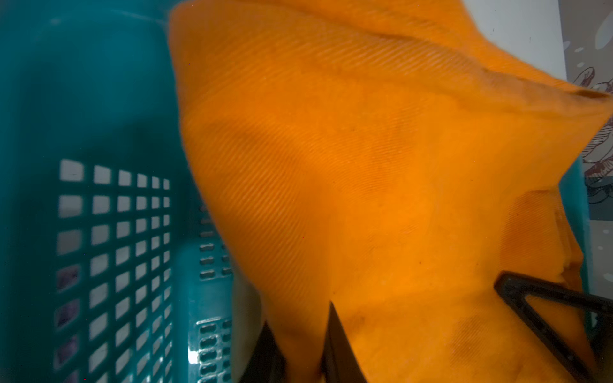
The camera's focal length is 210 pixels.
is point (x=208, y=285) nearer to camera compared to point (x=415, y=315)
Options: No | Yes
No
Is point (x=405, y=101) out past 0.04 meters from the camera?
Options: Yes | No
Yes
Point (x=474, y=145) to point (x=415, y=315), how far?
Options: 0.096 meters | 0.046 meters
0.096 meters
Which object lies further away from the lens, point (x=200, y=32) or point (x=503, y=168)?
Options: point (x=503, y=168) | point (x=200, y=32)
point (x=503, y=168)
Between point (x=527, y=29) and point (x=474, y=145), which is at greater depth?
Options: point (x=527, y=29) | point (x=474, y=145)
point (x=527, y=29)
